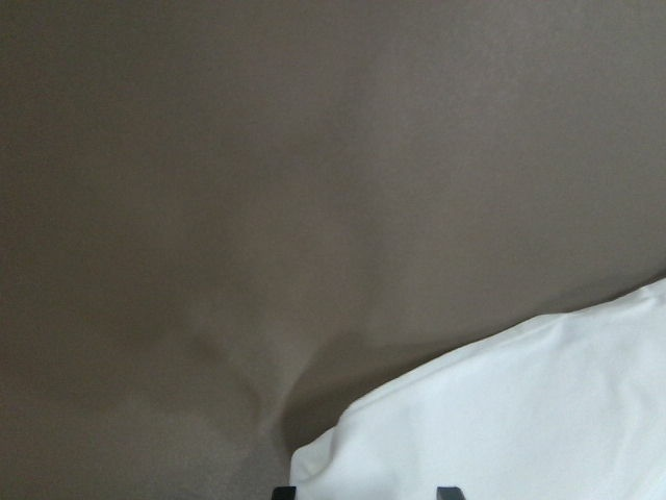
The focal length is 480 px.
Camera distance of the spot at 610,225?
21.3cm.
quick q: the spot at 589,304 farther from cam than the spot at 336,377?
Yes.
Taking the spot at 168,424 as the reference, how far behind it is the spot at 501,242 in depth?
3.4cm.
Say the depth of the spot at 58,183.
14.0cm.
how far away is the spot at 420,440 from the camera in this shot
17.9cm.
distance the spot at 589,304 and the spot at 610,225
3.6cm.
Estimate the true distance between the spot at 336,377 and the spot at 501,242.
8.5cm.
